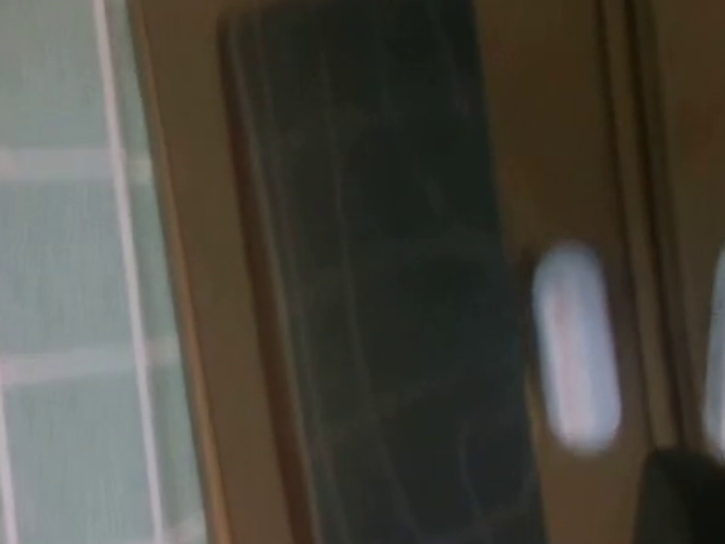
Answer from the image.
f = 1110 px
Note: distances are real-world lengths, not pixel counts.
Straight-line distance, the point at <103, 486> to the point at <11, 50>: 11.7 cm.
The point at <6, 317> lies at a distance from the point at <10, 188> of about 3.3 cm.
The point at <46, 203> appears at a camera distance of 28.9 cm.
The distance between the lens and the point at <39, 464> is 27.7 cm.
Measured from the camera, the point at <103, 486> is 29.2 cm away.
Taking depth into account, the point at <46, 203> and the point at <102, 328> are 3.7 cm apart.
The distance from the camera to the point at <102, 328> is 29.8 cm.
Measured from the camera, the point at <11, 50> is 28.6 cm away.
